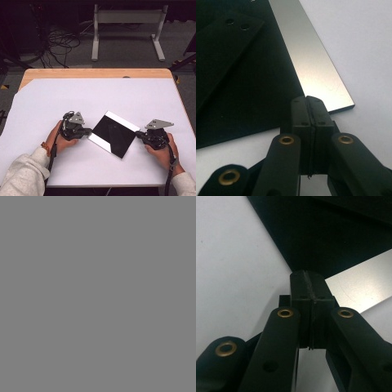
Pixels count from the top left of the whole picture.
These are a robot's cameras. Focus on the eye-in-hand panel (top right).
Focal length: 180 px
Tell me the distance between the camera and the silver strip at column 309, row 53. (in mm) roughly 143 millimeters
What is the depth value of point column 274, row 99 in mm? roughly 98 millimeters
What is the depth value of point column 262, row 47 in mm? roughly 135 millimeters
In this picture, how far from the camera is point column 273, row 65 in mm? roughly 120 millimeters
Which is at less depth: point column 271, row 75 or point column 354, row 55? point column 271, row 75
Now find how far point column 271, row 75 is from the silver strip at column 309, row 53. (in mm) roughly 46 millimeters
depth from camera for point column 250, row 136
(in mm) roughly 89 millimeters
Checking: how far is point column 249, row 115 from my camera right now in mm? roughly 93 millimeters
